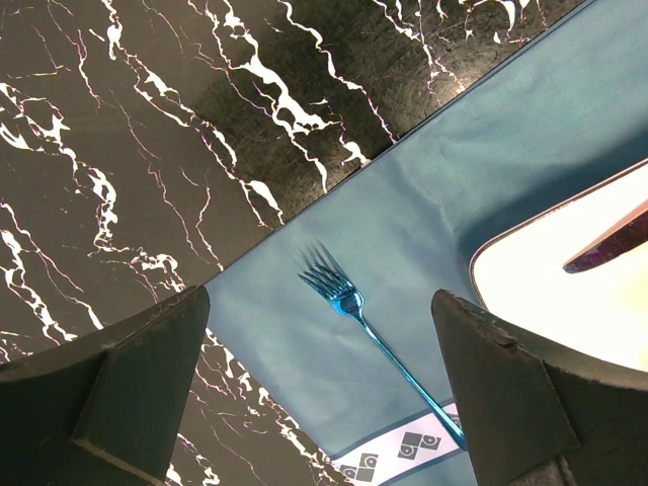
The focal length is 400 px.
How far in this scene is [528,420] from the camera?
0.268ft

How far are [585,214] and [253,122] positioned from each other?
0.706 ft

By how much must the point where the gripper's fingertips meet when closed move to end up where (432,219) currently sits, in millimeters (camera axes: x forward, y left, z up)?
(116, -74, 38)

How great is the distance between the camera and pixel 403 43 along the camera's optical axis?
233 millimetres

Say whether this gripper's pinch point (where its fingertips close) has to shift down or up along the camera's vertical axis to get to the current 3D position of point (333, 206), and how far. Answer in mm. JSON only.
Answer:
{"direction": "up", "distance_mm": 47}

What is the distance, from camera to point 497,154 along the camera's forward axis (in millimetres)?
245

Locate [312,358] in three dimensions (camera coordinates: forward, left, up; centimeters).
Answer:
(32.3, 1.1, -9.2)

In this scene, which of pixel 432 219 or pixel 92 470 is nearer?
pixel 92 470

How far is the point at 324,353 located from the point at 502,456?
0.764ft

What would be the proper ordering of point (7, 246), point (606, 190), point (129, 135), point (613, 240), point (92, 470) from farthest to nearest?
point (7, 246), point (129, 135), point (613, 240), point (606, 190), point (92, 470)

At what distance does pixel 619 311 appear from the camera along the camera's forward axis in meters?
0.265

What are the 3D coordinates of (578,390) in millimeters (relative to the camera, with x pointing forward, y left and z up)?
(65, -42, -24)

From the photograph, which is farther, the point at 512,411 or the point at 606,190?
the point at 606,190

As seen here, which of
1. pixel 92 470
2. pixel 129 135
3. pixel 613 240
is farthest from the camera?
pixel 129 135

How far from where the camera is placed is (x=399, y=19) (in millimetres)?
229

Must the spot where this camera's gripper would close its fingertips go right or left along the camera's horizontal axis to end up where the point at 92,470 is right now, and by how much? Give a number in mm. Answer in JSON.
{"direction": "left", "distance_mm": 45}

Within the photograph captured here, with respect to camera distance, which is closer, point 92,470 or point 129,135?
point 92,470

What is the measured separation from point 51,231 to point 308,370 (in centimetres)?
23.8

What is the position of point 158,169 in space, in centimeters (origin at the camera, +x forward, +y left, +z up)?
(28.4, 12.1, 5.6)

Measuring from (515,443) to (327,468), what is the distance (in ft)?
1.073

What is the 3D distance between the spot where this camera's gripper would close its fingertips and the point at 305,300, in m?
0.156

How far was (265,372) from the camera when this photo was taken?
33.4 centimetres

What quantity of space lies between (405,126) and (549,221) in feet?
0.342

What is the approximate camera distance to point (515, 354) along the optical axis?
87 millimetres

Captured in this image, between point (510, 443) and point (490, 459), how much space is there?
1.4 cm

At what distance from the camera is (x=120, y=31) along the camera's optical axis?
0.832 feet

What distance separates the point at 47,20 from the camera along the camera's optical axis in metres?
0.258
